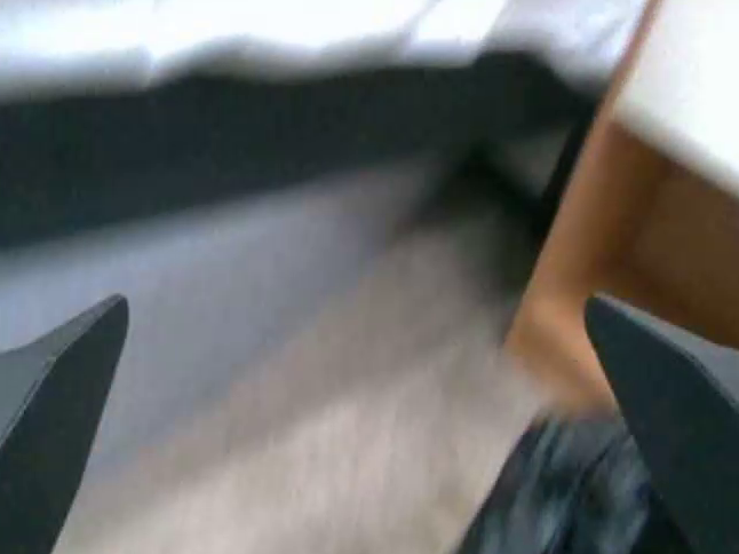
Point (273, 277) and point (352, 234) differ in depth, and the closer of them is point (273, 277).
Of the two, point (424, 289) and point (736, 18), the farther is point (424, 289).
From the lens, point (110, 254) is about 37.3 centimeters away.
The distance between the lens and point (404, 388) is 69.8 centimeters.
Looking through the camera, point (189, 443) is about 54.1 centimeters away.
